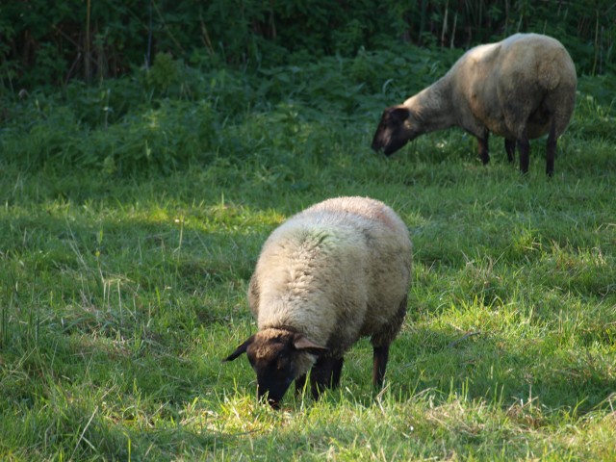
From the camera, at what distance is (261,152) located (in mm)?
18437

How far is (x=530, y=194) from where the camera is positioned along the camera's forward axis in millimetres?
15867

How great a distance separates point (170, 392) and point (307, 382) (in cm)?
81

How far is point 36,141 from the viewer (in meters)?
18.4

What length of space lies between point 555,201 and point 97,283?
498 cm

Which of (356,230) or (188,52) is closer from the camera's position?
(356,230)

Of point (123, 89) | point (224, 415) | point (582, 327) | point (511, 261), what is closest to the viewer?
point (224, 415)

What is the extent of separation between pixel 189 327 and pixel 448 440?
12.6ft

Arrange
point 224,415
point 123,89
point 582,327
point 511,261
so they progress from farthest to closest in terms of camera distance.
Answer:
point 123,89, point 511,261, point 582,327, point 224,415

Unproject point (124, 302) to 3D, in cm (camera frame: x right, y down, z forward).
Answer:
(-114, 44, 1158)

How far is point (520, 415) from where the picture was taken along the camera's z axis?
8266mm

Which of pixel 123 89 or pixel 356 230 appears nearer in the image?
pixel 356 230

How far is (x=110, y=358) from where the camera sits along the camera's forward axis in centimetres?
1015

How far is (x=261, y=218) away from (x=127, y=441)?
7.38 metres

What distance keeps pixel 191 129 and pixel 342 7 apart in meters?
7.26

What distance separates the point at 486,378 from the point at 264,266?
1.27 meters

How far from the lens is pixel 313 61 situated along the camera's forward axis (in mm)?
24500

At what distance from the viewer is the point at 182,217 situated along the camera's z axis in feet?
50.0

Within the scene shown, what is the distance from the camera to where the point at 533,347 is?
10281 mm

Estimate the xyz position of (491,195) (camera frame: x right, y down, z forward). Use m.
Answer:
(1.56, -0.30, 15.88)

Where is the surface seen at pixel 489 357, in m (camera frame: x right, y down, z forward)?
(0.98, 0.68, 10.11)

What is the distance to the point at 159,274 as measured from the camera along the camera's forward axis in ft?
41.3
